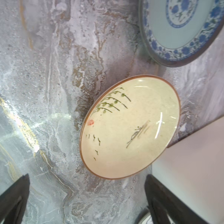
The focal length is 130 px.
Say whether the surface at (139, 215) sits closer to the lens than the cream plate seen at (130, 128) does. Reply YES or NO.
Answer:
NO
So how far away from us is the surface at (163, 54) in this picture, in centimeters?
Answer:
20.6 cm
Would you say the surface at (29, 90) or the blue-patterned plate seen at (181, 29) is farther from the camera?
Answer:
The blue-patterned plate seen at (181, 29)
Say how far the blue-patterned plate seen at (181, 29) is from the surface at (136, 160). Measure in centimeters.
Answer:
22.0 cm
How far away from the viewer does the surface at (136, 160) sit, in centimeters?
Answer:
26.7 cm
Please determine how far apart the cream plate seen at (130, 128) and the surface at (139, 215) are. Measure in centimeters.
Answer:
33.0 cm
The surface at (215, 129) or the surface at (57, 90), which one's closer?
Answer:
The surface at (57, 90)
